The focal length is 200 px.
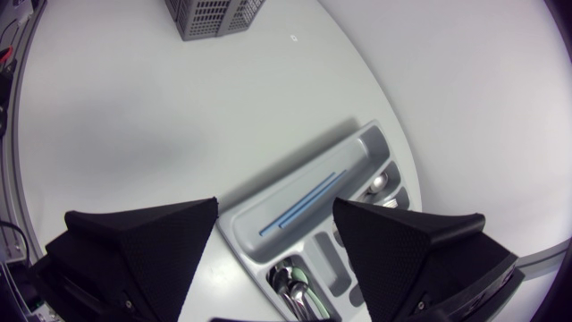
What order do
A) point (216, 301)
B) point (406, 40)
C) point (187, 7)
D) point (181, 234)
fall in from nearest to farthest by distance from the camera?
1. point (181, 234)
2. point (216, 301)
3. point (187, 7)
4. point (406, 40)

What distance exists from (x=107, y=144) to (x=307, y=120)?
1.083 ft

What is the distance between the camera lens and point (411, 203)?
379mm

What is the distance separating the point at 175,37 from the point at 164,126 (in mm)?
177

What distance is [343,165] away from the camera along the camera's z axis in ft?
1.25

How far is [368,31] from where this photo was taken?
52.3cm

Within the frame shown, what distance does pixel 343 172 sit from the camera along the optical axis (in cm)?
37.6

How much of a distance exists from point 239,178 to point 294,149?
10.8 centimetres

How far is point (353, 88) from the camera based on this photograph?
18.93 inches

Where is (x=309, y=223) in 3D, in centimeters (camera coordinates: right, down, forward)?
(4.7, 10.7, 28.5)

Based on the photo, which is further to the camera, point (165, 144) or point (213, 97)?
point (213, 97)

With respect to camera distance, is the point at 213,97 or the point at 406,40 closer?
the point at 213,97

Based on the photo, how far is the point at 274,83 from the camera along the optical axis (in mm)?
359

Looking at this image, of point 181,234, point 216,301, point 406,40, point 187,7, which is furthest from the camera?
point 406,40

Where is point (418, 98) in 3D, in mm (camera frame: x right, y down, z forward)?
(429, -158, 497)

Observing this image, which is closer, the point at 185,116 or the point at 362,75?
the point at 185,116

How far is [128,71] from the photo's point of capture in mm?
234

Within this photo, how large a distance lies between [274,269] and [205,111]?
0.807 feet

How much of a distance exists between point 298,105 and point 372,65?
39.2 centimetres

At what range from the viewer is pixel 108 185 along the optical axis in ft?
0.62

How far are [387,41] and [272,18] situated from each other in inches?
14.12

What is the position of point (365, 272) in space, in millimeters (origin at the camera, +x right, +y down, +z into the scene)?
(37, 51, 69)

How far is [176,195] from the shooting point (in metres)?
0.23
